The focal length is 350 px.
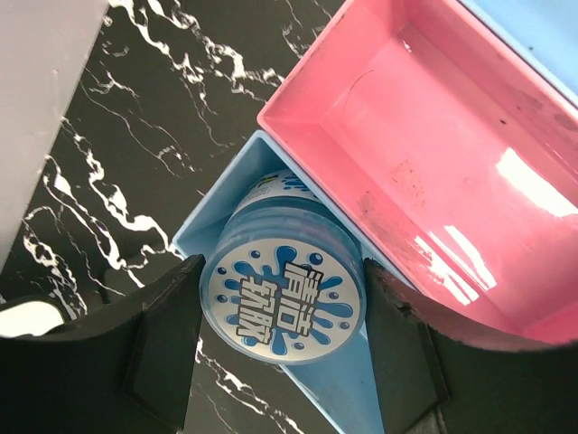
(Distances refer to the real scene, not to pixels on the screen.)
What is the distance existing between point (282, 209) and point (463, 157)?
0.367 ft

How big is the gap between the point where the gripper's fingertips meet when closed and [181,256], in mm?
139

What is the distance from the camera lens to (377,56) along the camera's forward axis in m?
0.181

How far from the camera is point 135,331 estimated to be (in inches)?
2.99

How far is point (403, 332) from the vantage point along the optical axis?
9.3cm

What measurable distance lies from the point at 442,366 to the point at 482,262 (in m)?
0.133

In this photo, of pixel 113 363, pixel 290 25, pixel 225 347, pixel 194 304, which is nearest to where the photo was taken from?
pixel 113 363

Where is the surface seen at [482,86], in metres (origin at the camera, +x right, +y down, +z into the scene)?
(0.092, -0.064, 0.166)

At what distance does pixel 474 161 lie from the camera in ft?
0.576

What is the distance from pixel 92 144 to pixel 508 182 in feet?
0.925

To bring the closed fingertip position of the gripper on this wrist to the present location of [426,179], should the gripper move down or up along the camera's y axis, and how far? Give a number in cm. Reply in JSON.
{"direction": "up", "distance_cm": 4.1}

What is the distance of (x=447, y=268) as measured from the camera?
0.614 ft

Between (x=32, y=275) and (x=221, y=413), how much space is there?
0.224 m

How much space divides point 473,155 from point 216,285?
0.141m

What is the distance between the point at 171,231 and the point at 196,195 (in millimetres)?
37

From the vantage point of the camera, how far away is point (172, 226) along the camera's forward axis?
26.0 centimetres

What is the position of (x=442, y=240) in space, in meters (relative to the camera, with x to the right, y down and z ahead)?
(0.082, 0.011, 0.188)

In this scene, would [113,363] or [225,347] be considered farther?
[225,347]

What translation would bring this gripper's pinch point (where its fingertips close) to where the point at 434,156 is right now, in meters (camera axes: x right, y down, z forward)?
(0.077, -0.052, 0.033)

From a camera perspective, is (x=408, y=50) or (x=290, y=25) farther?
(x=290, y=25)

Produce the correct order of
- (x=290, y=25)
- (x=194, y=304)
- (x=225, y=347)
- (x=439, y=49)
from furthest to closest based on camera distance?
(x=225, y=347) → (x=290, y=25) → (x=439, y=49) → (x=194, y=304)

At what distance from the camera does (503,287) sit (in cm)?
18.2

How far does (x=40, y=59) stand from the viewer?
23.2 cm

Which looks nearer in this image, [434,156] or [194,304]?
[194,304]

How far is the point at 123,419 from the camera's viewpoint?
0.073 metres

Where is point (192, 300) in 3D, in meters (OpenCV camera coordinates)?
(-0.033, 0.027, 0.119)

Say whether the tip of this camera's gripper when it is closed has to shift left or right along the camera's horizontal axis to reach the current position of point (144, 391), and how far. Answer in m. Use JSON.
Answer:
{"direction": "left", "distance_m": 0.032}
